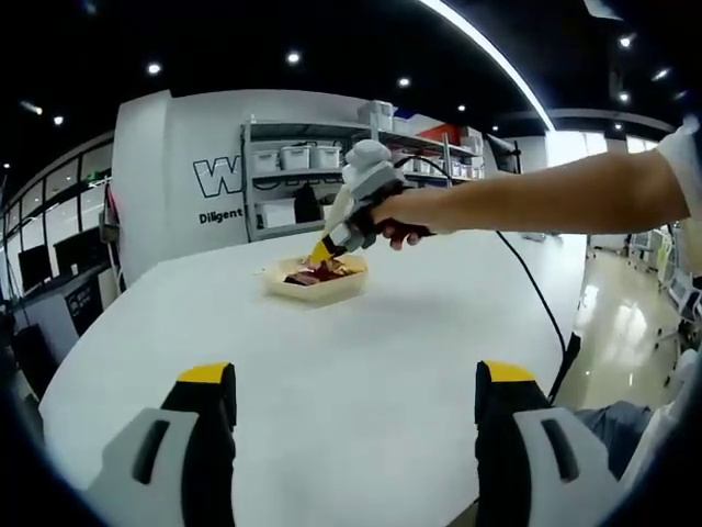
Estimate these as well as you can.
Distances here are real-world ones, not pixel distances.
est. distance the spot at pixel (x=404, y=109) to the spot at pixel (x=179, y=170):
366.0 cm.
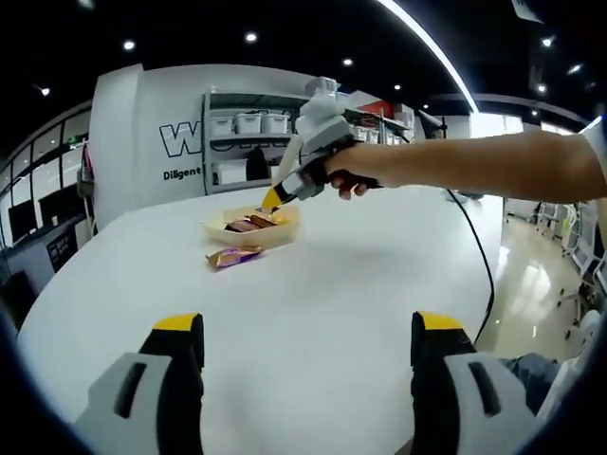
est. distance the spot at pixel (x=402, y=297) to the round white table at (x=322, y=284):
9.6 cm.
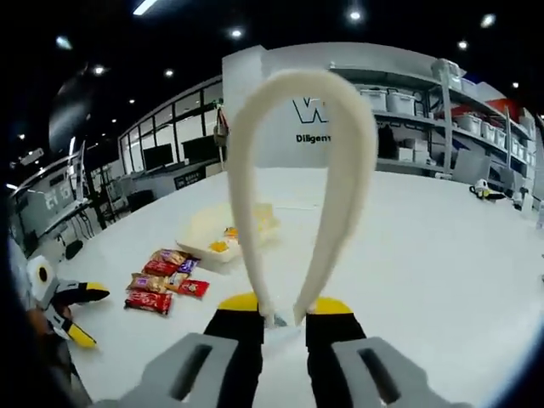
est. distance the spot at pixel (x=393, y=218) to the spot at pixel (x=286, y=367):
39.8 cm.
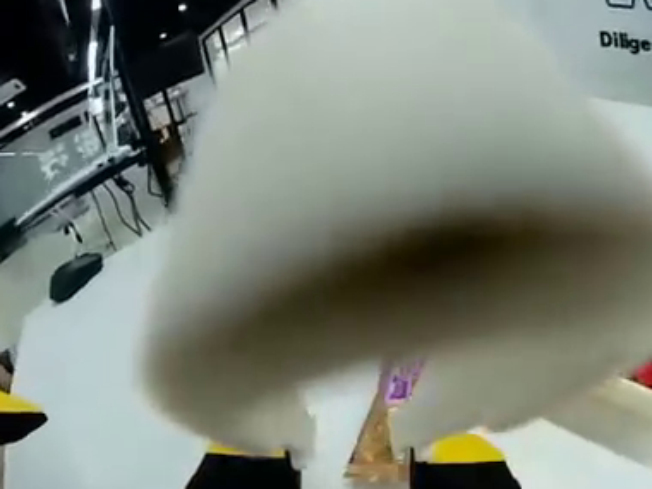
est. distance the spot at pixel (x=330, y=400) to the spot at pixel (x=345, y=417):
1.5 cm.
